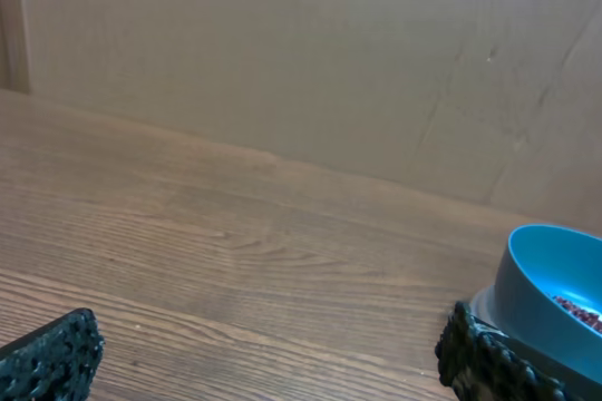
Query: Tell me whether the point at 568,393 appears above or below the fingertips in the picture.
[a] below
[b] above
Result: a
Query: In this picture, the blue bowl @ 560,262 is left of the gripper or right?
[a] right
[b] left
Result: a
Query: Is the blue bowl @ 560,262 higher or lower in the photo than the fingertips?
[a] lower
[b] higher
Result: b
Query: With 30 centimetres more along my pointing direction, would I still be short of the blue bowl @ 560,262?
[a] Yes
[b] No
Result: b
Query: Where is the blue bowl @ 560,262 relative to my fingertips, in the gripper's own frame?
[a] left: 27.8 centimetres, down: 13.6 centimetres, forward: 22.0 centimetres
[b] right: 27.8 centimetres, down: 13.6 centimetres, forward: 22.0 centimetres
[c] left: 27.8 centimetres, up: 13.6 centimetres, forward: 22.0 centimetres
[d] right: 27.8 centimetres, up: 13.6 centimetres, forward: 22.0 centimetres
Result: b
